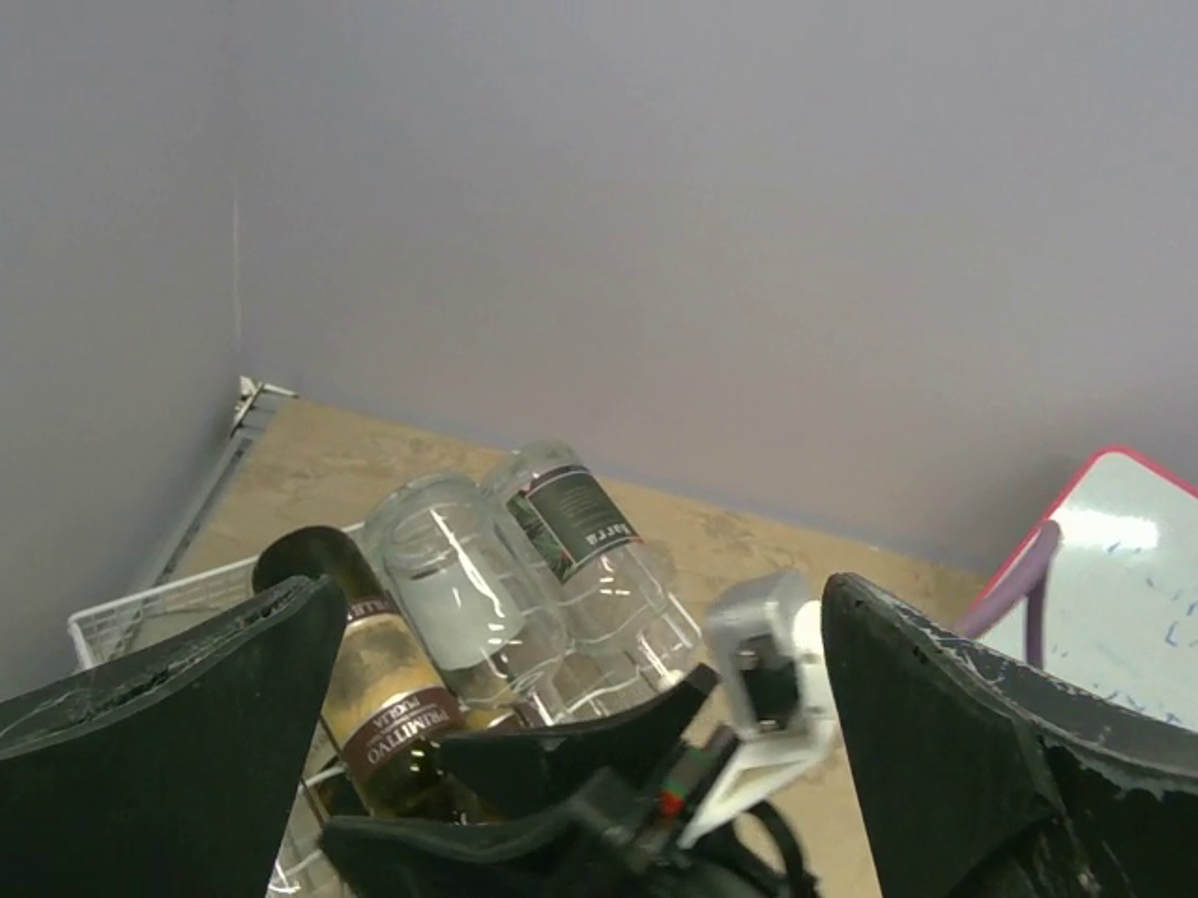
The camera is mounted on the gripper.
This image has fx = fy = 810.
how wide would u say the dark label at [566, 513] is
67 millimeters
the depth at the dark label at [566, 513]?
591 millimeters
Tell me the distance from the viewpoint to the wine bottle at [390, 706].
468 millimeters
